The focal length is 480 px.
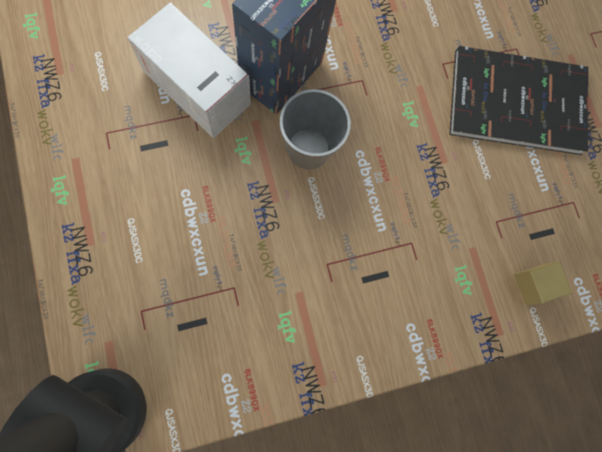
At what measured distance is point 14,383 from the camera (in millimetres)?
1125

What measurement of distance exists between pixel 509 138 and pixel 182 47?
41.7cm

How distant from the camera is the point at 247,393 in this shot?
0.543 meters

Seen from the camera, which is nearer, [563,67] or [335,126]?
[335,126]

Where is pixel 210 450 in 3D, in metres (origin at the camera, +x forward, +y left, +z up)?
(1.128, 0.212, -0.524)

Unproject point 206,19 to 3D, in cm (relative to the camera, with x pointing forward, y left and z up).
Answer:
(63.2, 12.4, 27.0)

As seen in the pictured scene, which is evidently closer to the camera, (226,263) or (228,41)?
(226,263)

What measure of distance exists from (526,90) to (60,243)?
0.613 m

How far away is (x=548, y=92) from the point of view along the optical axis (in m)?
0.634

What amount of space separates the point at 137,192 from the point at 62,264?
11.8 cm

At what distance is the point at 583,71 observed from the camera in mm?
645

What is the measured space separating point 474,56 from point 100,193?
507 millimetres

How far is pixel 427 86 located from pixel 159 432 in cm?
53.3

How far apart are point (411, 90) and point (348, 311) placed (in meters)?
0.300

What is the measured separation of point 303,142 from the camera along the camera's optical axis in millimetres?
604

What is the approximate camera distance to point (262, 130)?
0.607 meters

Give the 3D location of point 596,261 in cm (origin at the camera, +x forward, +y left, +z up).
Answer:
(60.6, -37.1, -4.5)

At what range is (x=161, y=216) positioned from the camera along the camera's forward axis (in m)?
0.576

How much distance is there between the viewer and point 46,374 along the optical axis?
113.4 centimetres

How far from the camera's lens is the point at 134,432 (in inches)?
19.51
